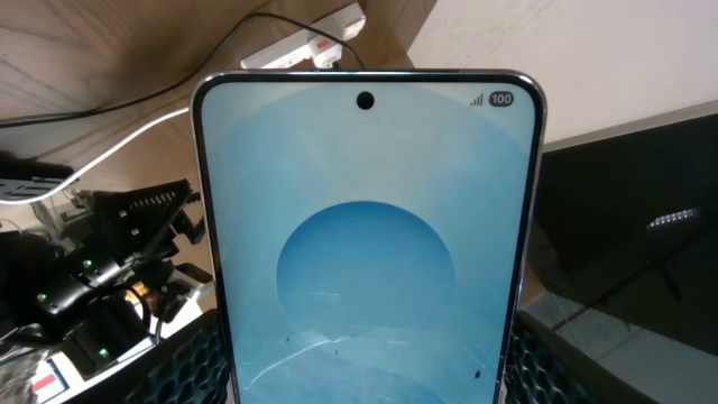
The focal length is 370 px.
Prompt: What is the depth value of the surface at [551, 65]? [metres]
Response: Roughly 0.575 metres from the viewpoint.

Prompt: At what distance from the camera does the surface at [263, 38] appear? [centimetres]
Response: 52.2 centimetres, roughly.

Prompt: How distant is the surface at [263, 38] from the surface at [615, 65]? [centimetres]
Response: Straight line: 48.1 centimetres.

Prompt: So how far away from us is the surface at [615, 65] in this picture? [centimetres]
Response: 47.5 centimetres, roughly.

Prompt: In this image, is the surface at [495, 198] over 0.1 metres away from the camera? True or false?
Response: False

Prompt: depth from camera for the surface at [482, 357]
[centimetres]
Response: That's 8.8 centimetres.

